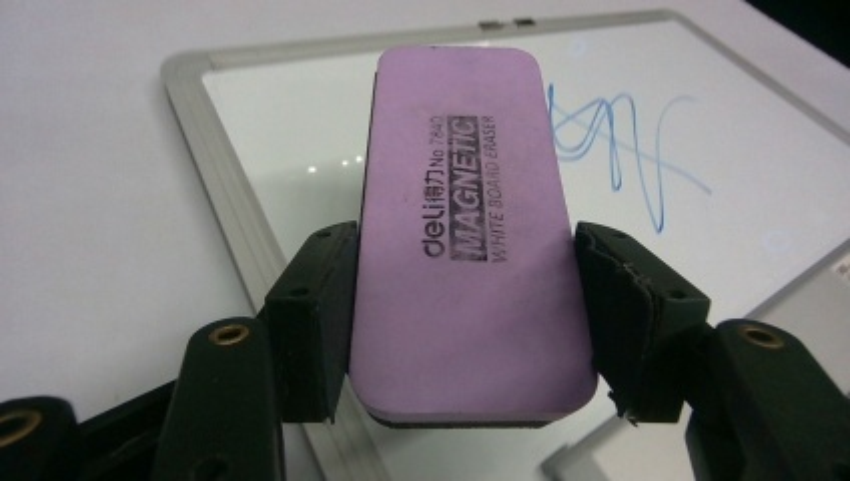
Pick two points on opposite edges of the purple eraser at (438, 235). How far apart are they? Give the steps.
Actual span ≈ 4.6 cm
Opposite edges: (361, 235), (570, 235)
Span in the image = 570 - 361 = 209 px
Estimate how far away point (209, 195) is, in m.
0.183
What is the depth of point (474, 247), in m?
0.093
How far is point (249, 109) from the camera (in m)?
0.217
